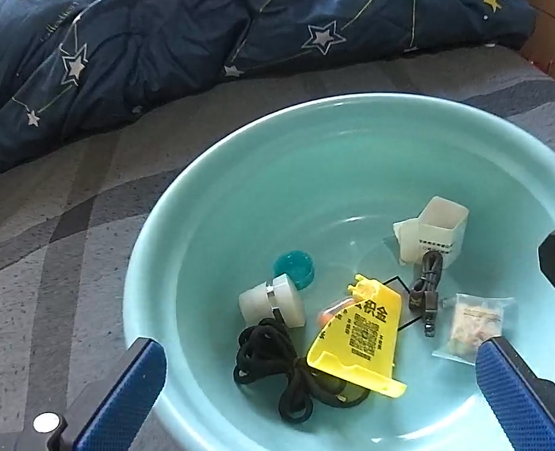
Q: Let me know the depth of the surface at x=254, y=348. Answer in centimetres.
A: Around 21.1 centimetres.
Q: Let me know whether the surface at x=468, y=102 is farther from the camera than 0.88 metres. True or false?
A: false
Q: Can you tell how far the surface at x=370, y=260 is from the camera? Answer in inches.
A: It's 10.9 inches away.
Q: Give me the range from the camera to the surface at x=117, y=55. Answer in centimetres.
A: About 42.9 centimetres.
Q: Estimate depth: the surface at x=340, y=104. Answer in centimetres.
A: Somewhere near 26.9 centimetres.
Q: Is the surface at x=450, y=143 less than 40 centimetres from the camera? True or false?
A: true
